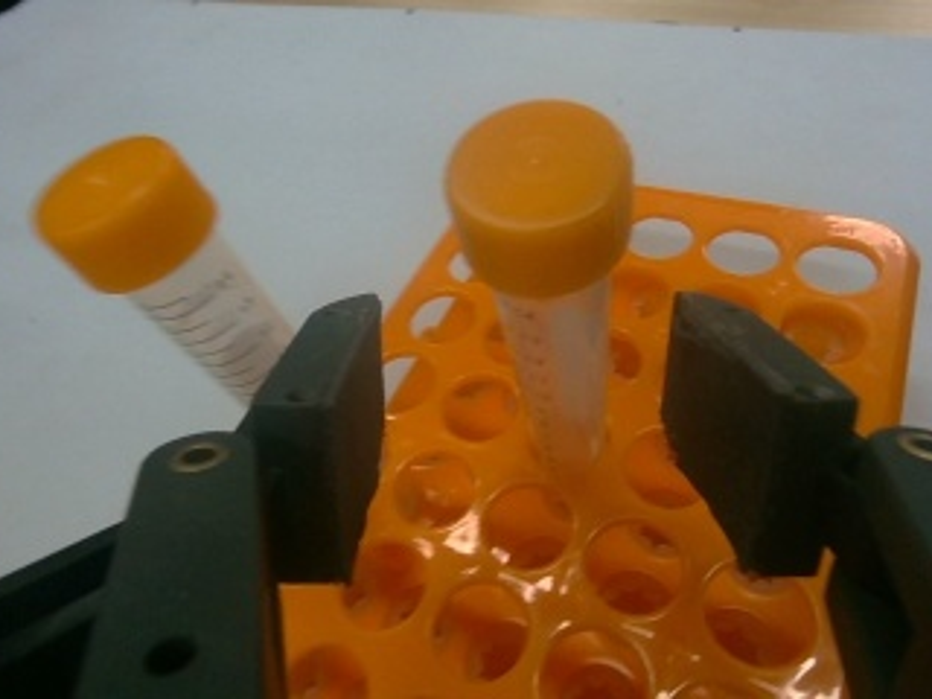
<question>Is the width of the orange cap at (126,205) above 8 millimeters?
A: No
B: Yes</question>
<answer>B</answer>
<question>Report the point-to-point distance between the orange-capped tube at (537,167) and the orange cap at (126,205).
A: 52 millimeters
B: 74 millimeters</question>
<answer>A</answer>
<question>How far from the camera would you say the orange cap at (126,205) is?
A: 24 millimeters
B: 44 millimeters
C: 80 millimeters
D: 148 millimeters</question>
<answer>C</answer>
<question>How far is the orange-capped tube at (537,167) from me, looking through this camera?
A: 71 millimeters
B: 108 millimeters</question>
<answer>A</answer>
